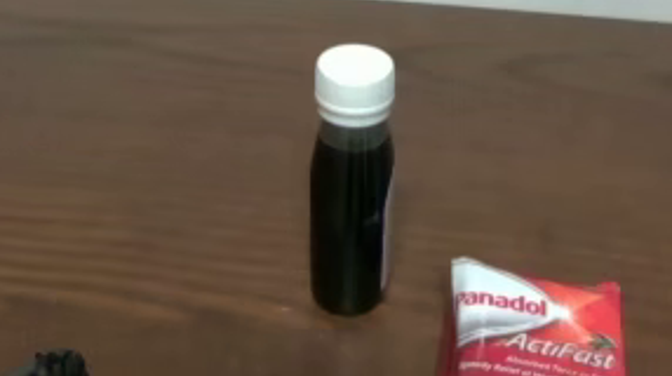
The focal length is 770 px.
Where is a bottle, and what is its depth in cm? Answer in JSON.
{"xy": [355, 69], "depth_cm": 28.0}
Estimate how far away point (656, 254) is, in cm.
37.4
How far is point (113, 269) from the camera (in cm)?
33.9
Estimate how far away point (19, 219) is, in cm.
36.2
